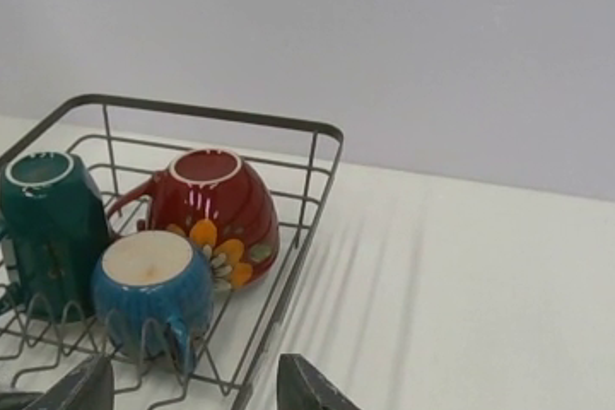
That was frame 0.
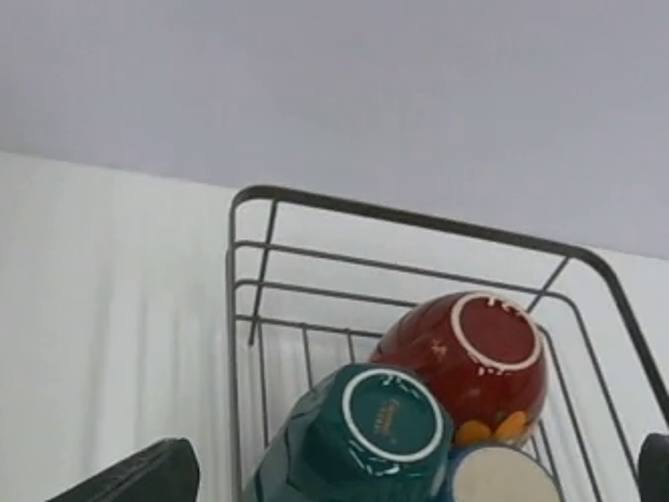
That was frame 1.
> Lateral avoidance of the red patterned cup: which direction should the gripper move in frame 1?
Left
